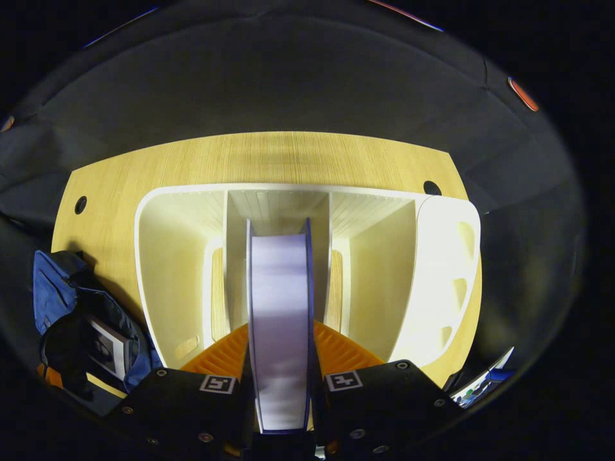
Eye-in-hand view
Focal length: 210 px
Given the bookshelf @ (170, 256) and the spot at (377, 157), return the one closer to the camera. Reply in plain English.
Between the bookshelf @ (170, 256) and the spot at (377, 157), the lens is nearest to the bookshelf @ (170, 256).

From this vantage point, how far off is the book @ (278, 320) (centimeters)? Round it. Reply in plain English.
Looking through the camera, the book @ (278, 320) is about 12 centimetres away.

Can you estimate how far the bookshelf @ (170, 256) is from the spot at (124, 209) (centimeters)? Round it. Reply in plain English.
The distance from the spot at (124, 209) to the bookshelf @ (170, 256) is 23 centimetres.

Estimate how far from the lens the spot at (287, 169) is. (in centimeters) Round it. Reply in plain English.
From the viewpoint of this photo, the spot at (287, 169) is 34 centimetres away.

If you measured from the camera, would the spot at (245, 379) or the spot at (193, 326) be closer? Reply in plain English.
Of the spot at (245, 379) and the spot at (193, 326), the shallower in depth is the spot at (245, 379).

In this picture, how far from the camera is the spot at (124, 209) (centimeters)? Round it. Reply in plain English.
In camera coordinates, the spot at (124, 209) has a depth of 27 centimetres.

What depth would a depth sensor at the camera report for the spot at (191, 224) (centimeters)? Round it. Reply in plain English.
The camera sees the spot at (191, 224) at a depth of 22 centimetres.

